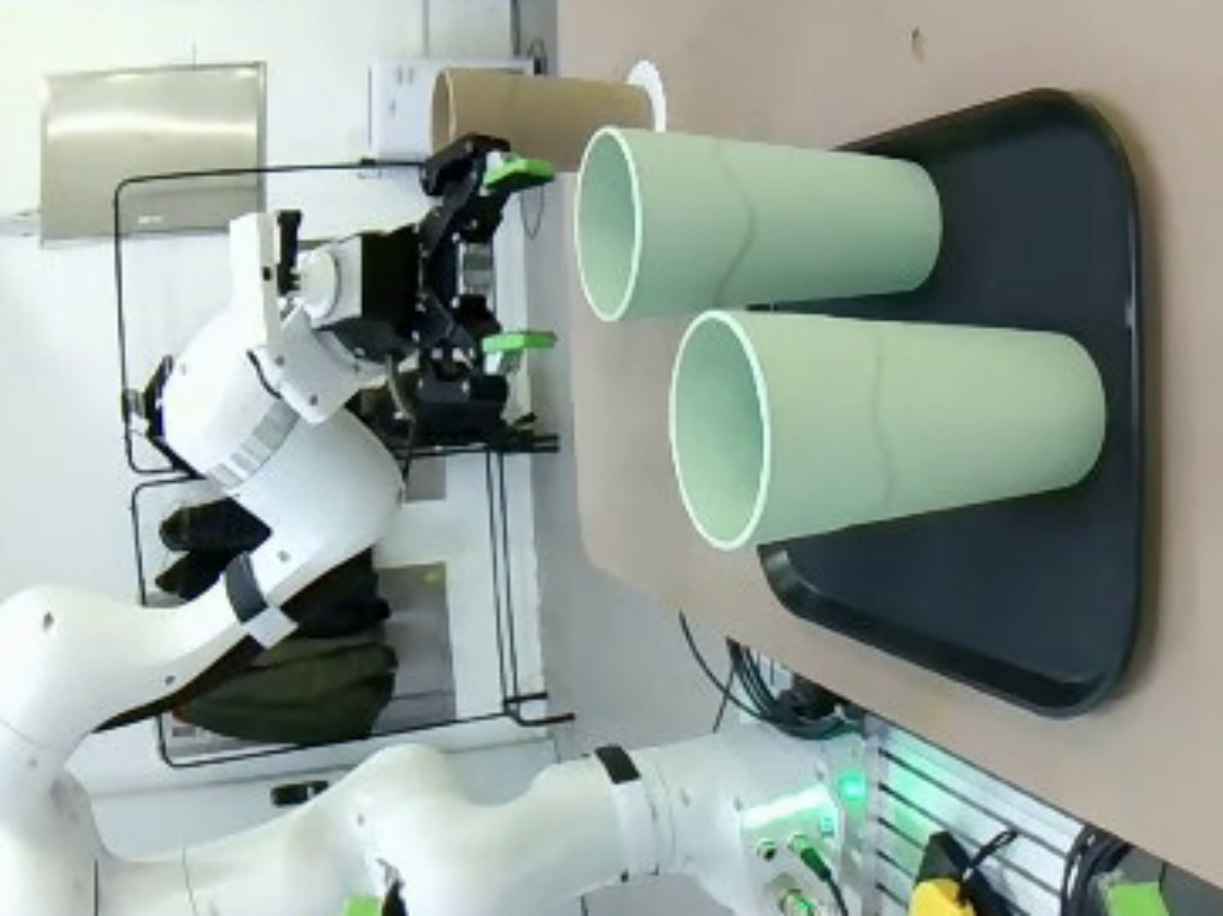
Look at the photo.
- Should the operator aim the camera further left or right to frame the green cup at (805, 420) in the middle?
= right
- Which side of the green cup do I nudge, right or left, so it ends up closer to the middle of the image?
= right
